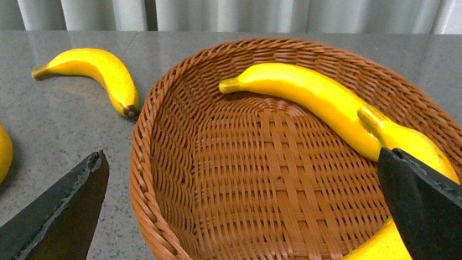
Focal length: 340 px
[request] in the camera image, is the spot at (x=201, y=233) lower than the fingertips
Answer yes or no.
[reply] Yes.
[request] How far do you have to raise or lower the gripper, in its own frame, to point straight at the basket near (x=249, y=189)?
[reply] Down by 14.5 cm.
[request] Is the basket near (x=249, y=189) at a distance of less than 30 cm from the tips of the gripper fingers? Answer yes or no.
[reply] Yes.
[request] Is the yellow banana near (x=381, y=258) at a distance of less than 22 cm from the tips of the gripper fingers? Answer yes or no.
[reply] Yes.
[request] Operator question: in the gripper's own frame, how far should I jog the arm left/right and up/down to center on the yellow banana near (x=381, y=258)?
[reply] Right by 8.8 cm / down by 10.4 cm.
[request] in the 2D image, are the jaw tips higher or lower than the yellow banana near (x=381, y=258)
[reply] Higher.
